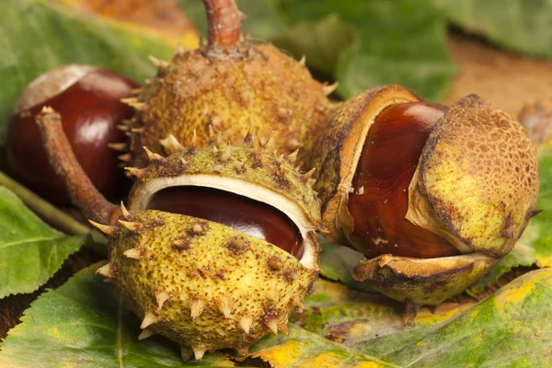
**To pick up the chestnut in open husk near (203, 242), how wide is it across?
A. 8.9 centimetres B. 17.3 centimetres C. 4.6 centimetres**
C. 4.6 centimetres

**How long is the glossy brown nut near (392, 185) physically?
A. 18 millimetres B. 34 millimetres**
B. 34 millimetres

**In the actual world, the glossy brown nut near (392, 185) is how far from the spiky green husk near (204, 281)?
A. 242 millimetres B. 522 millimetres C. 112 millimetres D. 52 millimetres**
D. 52 millimetres

